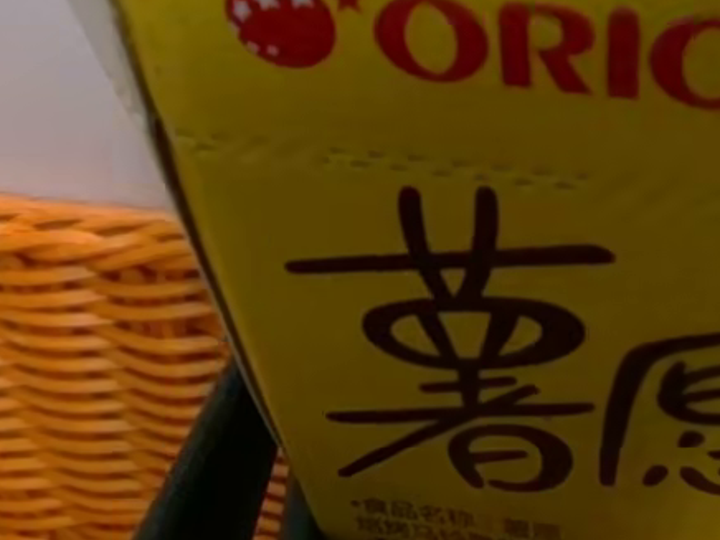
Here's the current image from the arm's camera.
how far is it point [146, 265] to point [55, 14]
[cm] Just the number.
4.5

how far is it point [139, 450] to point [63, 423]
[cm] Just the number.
1.6

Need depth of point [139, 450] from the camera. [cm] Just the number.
23.3

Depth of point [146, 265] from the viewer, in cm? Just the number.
20.0

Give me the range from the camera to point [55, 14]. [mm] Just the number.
185

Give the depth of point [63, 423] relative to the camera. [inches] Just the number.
9.1

